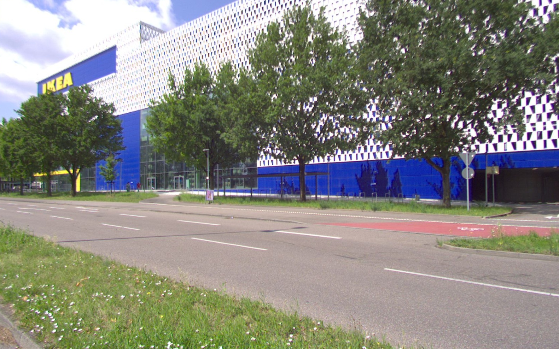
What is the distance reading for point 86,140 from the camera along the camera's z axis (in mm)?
44626

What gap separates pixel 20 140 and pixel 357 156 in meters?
46.7

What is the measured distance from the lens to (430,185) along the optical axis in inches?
1434

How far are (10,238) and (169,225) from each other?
7.16m

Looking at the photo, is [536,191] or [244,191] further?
[244,191]

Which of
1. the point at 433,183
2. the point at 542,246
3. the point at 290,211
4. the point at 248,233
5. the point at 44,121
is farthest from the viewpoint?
the point at 44,121

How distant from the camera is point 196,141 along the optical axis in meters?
35.2

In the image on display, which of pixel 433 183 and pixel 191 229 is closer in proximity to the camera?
pixel 191 229

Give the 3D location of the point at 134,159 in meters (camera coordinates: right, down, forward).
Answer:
(-28.02, -2.82, 67.46)

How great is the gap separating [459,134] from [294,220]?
39.1ft

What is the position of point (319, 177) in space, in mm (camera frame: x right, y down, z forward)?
(4971, 426, 43765)

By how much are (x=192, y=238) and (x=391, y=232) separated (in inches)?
288

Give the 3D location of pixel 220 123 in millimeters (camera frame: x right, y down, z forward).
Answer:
(-5564, -4655, 33061)

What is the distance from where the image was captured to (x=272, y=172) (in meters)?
48.1

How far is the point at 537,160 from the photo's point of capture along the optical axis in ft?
103

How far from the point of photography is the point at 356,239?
1101cm

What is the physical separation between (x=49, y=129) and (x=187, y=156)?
75.5 ft

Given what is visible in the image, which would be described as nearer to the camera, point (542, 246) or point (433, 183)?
point (542, 246)

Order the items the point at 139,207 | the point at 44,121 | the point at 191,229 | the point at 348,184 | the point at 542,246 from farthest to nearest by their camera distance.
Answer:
the point at 44,121 > the point at 348,184 > the point at 139,207 > the point at 191,229 > the point at 542,246

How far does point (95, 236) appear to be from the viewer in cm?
1040

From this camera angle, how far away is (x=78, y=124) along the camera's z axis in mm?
46152

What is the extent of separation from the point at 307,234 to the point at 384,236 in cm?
259

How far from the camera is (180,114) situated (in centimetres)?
3125
